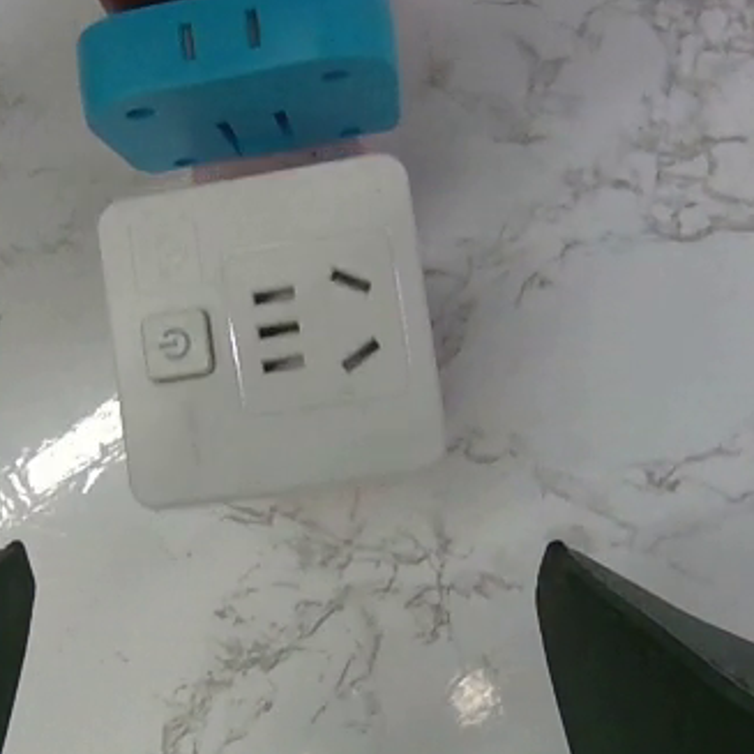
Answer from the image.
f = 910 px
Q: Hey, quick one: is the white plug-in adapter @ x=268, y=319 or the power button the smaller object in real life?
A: The power button.
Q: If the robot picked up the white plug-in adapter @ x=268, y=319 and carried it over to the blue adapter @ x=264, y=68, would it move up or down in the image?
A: Up.
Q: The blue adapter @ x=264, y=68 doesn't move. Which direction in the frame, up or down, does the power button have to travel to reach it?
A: Up.
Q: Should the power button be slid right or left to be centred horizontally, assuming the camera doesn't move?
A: Right.
